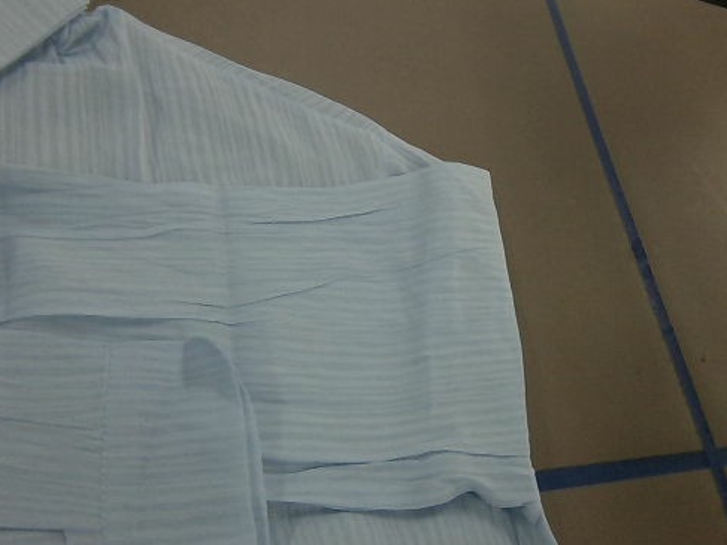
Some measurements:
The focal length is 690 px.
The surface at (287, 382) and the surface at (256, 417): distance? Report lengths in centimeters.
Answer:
2.1
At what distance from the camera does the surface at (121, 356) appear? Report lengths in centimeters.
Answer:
27.4
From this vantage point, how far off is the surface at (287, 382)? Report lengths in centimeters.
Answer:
29.3
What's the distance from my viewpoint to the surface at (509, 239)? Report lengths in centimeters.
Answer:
38.9
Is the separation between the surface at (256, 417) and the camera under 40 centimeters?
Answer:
Yes.
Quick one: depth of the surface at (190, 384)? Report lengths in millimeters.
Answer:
277
